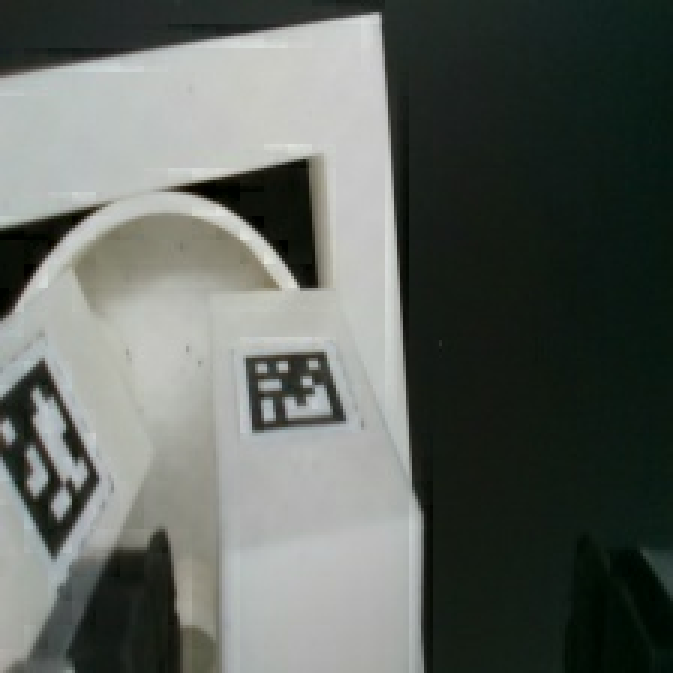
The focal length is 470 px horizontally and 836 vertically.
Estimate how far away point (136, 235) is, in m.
0.140
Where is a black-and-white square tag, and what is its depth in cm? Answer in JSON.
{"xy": [289, 383], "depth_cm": 11.0}
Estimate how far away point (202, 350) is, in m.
0.153
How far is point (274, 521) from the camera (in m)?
0.083
